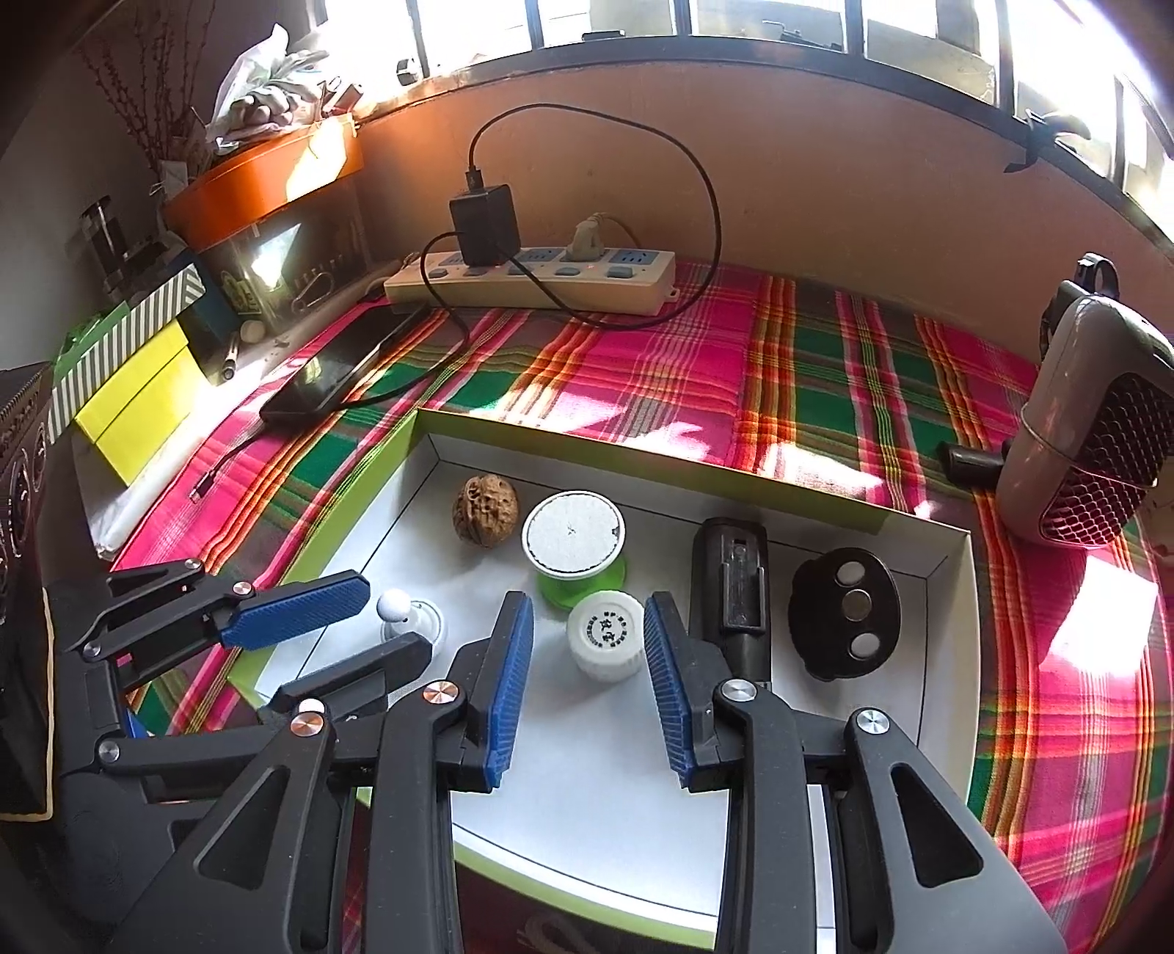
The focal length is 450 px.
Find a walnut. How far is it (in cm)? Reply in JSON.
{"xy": [485, 511], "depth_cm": 16.9}
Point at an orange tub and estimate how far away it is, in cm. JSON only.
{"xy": [265, 180], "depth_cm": 26.8}
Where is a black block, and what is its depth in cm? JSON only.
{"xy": [731, 580], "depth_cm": 14.0}
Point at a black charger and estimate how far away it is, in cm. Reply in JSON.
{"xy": [486, 227], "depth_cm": 30.9}
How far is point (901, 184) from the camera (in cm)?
22.7
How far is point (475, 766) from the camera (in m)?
0.06
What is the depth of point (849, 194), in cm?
25.9
